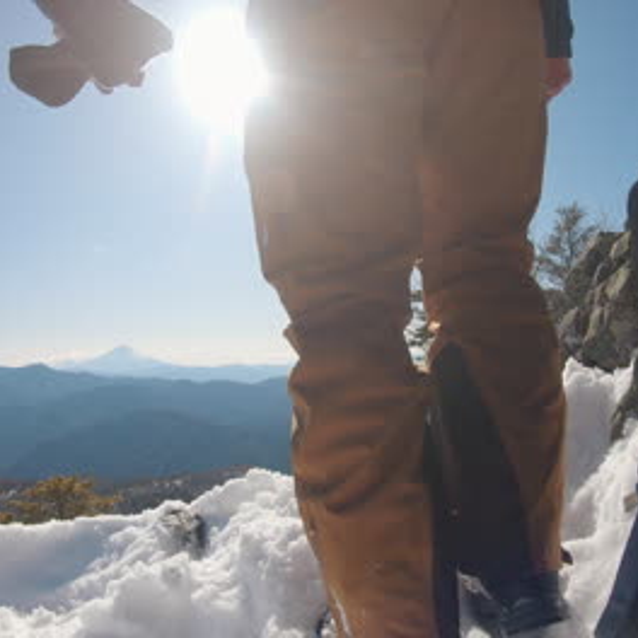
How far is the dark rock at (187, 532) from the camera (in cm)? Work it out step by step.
Edge pixels: (162, 515), (208, 543)
Real span: about 28.3 cm
Span in pixels = sqrt((208 - 162)^2 + (543 - 515)^2) = 54 px
Focal length: about 570 px
Distance = focal length * real span / span in pixels = 570 * 28.3 / 54 = 298.7 cm
